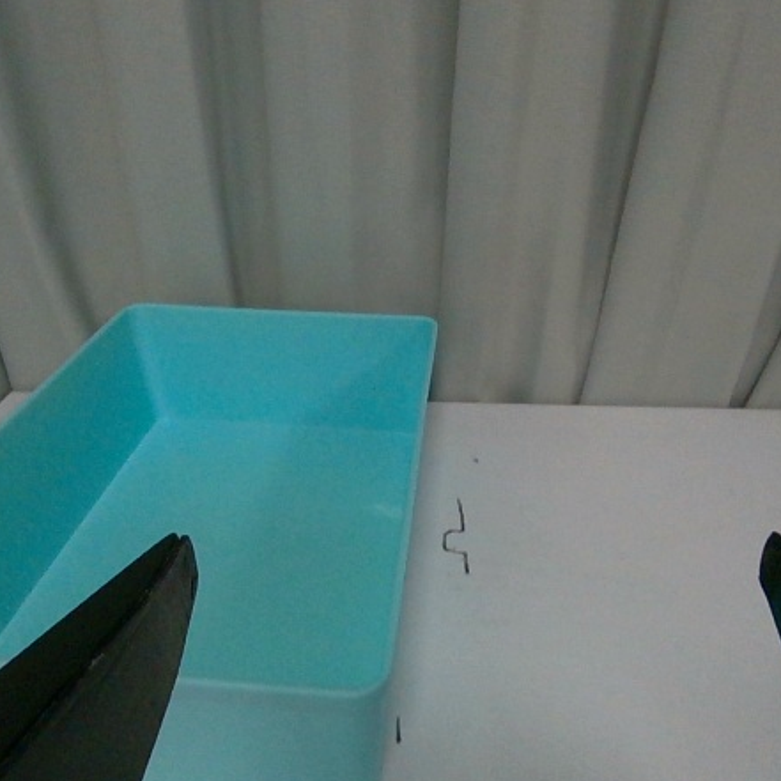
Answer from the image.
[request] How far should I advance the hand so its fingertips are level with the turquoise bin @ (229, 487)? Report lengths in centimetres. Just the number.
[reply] 32.6
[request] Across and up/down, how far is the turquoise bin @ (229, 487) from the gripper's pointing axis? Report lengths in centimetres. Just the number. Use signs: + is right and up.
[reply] -13.4, -24.3
